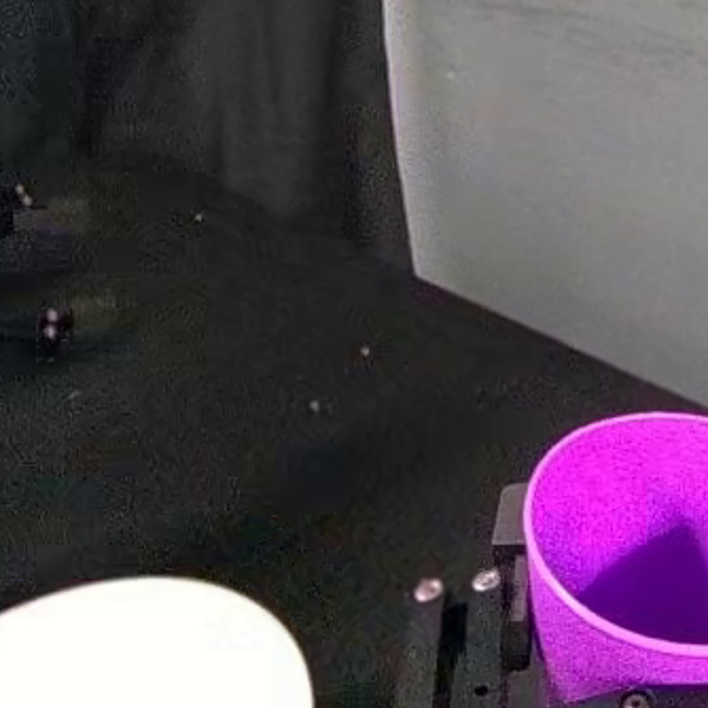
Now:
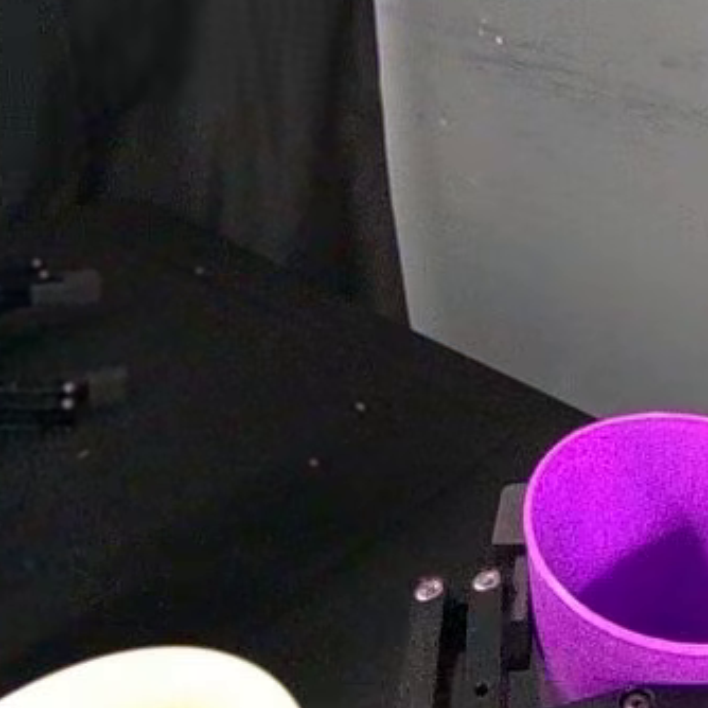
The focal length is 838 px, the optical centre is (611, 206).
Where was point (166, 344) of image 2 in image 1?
[161, 289]
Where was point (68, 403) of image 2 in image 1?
[51, 332]
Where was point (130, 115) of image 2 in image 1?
[126, 63]
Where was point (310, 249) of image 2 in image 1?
[314, 204]
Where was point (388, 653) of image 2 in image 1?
[391, 600]
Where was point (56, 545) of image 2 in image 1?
[40, 487]
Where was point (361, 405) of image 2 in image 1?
[366, 351]
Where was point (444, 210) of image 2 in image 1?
[451, 166]
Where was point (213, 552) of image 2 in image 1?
[206, 495]
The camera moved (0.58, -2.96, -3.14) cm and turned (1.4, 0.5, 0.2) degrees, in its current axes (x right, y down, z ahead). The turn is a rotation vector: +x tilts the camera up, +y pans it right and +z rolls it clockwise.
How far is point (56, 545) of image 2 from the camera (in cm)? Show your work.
Match in image 1: (40, 487)
Lens distortion: too large to triangulate
Estimated depth ≈ 45.4 cm
